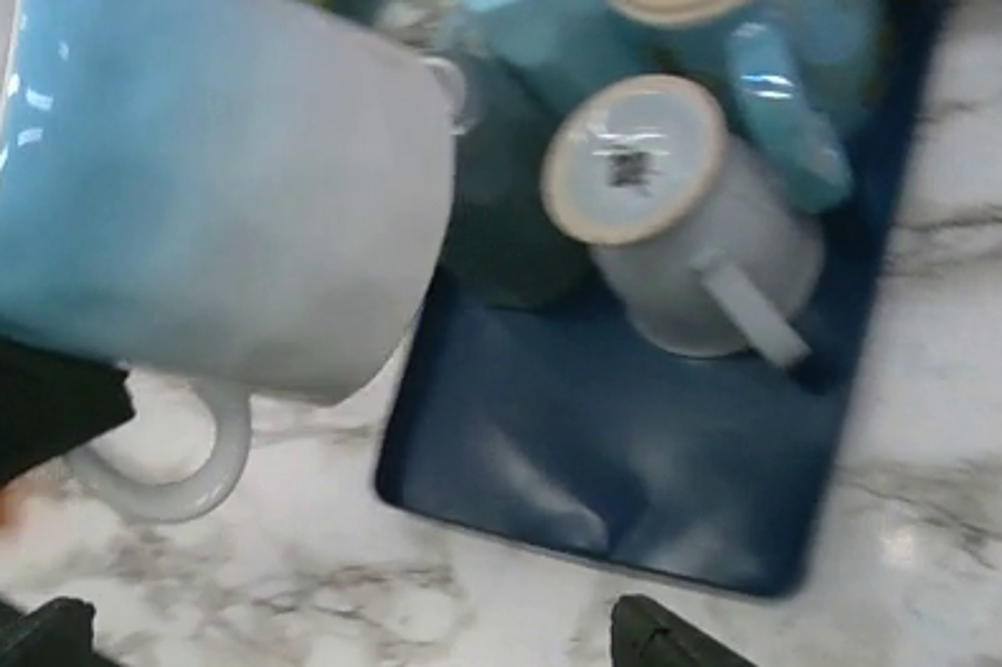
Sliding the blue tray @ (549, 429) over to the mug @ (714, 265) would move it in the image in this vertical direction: up.
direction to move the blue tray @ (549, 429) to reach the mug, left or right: right
